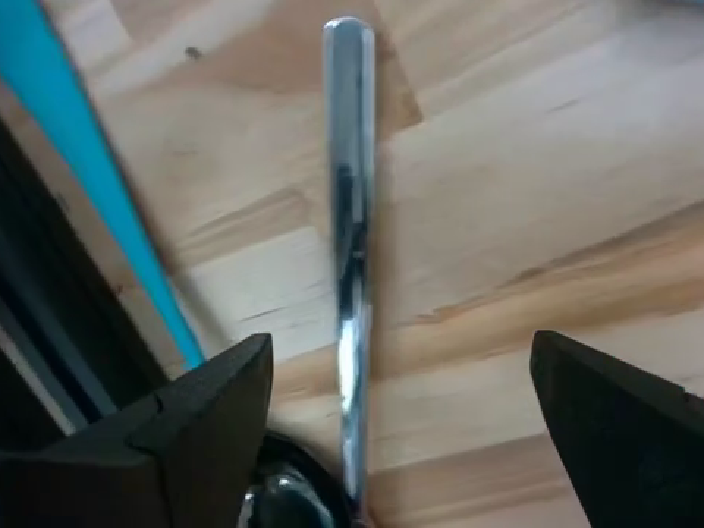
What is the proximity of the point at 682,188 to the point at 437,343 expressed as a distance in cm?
6.5

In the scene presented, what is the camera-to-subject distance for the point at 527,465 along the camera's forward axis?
13.1 centimetres

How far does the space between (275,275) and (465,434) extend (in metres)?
0.069

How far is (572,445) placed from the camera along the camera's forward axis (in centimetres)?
8.8

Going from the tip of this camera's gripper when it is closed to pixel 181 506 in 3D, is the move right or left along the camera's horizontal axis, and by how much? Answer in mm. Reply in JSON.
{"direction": "left", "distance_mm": 35}

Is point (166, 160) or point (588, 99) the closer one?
point (588, 99)

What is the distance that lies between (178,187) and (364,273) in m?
0.054

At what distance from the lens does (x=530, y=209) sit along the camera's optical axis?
107 millimetres

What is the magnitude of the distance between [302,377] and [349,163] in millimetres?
64

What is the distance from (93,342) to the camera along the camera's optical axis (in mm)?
132

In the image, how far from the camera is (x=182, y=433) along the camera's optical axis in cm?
6.4

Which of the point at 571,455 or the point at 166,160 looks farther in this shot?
the point at 166,160

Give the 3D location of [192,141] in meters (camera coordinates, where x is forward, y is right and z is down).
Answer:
(0.119, -0.040, -0.031)

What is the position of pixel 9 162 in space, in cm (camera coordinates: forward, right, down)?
(12.7, -9.1, -2.7)

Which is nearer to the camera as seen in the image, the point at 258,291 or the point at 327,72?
the point at 327,72

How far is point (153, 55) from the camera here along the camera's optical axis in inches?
4.47

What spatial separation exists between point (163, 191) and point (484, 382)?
0.324 ft

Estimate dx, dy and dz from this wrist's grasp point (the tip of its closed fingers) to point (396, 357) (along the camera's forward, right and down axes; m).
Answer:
(0.019, 0.000, 0.005)

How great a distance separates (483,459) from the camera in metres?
0.134

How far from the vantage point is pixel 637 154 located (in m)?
0.098

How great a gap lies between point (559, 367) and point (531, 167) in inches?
1.69

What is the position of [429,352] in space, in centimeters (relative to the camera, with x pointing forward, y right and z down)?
(12.5, 2.0, 2.3)

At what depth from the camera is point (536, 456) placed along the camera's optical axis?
0.129 metres

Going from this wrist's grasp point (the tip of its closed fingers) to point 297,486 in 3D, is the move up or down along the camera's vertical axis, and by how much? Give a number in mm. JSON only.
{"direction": "down", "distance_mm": 43}

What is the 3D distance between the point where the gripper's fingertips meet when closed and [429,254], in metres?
0.024
